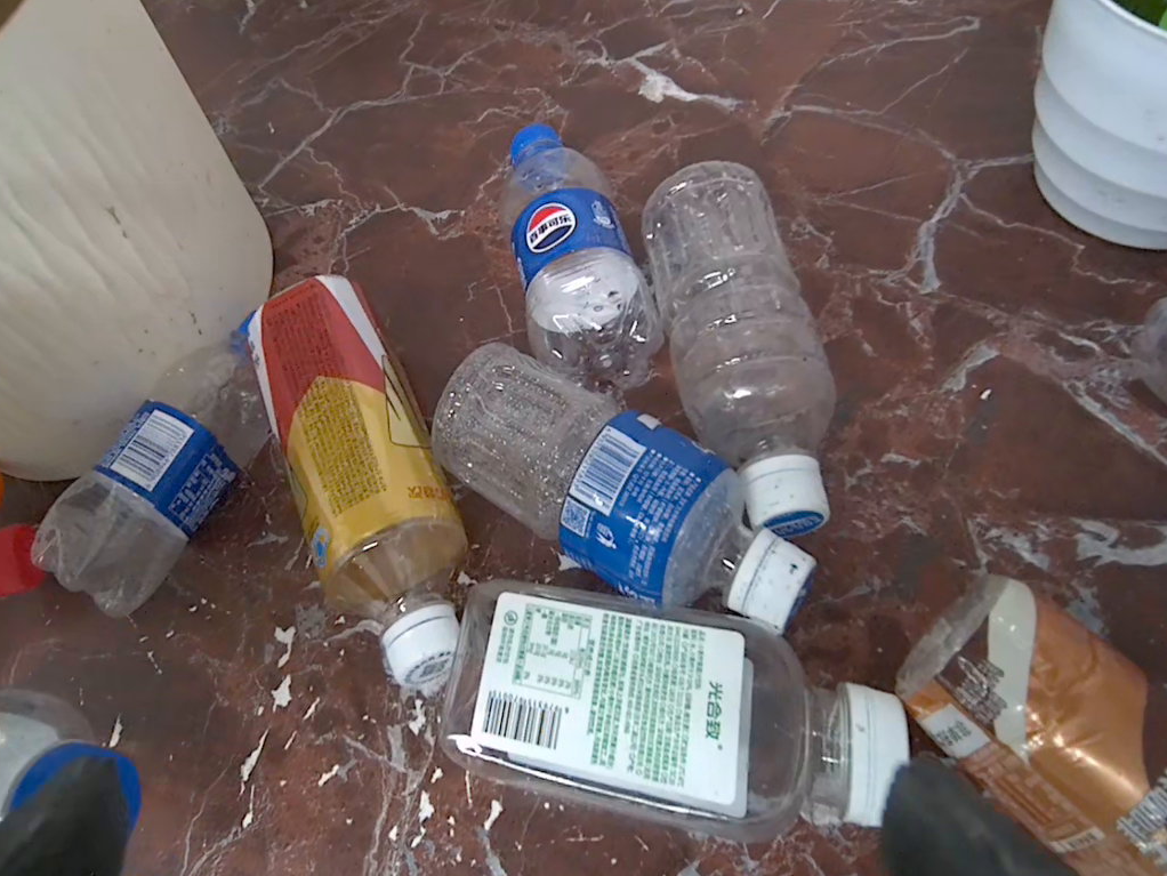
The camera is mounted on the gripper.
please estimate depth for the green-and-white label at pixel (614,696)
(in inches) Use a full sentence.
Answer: Along the camera's viewing axis, the green-and-white label at pixel (614,696) is 10.9 inches out.
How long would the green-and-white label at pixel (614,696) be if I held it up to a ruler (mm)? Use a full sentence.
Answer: The longest side of the green-and-white label at pixel (614,696) is approximately 93 millimetres.
